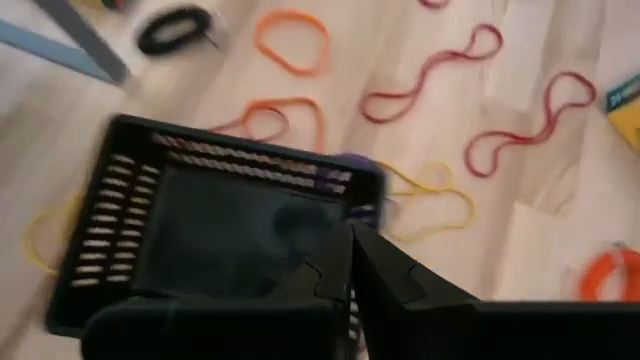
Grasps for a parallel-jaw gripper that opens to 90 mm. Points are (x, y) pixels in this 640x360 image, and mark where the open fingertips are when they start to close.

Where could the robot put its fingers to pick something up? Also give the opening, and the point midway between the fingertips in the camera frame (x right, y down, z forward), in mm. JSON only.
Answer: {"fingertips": [[212, 179], [230, 133]], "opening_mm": 34, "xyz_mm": [-66, -18, 214]}

